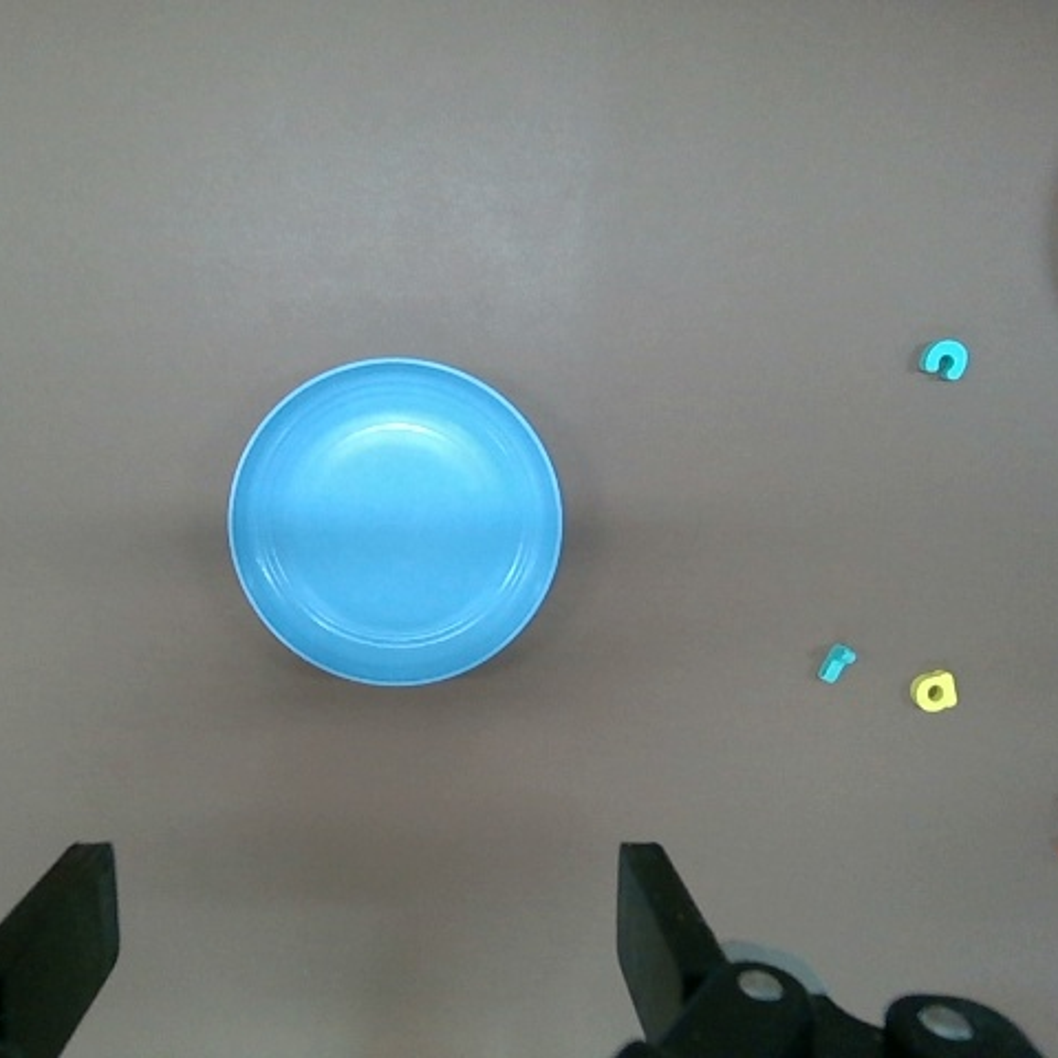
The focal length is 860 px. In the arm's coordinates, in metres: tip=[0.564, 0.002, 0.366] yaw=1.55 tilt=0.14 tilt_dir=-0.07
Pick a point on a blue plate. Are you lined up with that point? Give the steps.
Blue plate: at (395, 494)
Going straight down, the gripper lands at: (410, 501)
Gap right in the picture ≈ -0.009 m
Gap up in the picture ≈ 0.005 m
Picture right, in the arm's axes = (cos(yaw), sin(yaw)) = (cos(1.55), sin(1.55)) = (0.021, 1.000)
Picture up, in the arm's axes = (-sin(yaw), cos(yaw)) = (-1.000, 0.021)
Move = gap right × picture right + gap up × picture up = -0.009 × (0.021, 1.000) + 0.005 × (-1.000, 0.021) = (-0.005, -0.009) m
Goal = tip + move = (0.564, 0.002) + (-0.005, -0.009) = (0.559, -0.007) m
Length of the move = √((-0.005)² + (-0.009)²) = 0.010 m
Lined up (within 0.02 m)? 0.010 < 0.02, so yes
